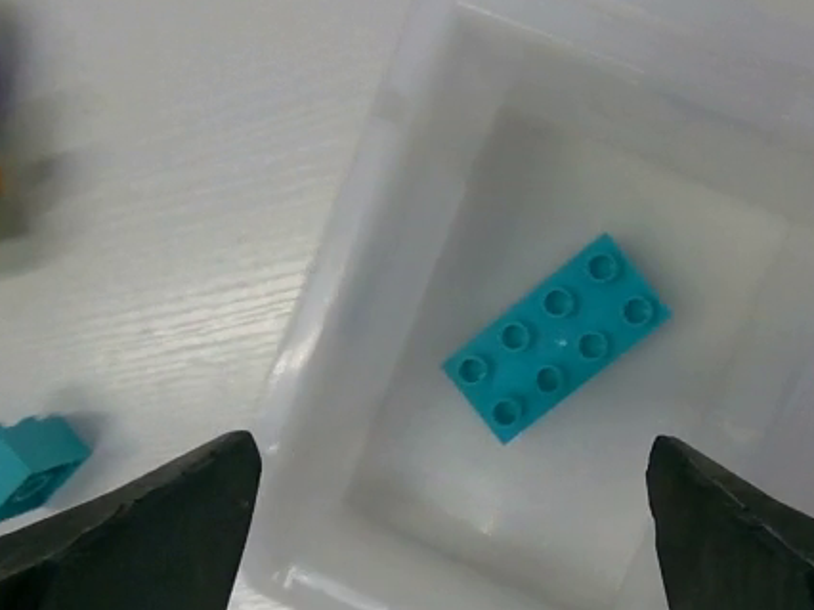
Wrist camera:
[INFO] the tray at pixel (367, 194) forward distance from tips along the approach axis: 0.056 metres
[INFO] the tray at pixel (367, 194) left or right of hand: left
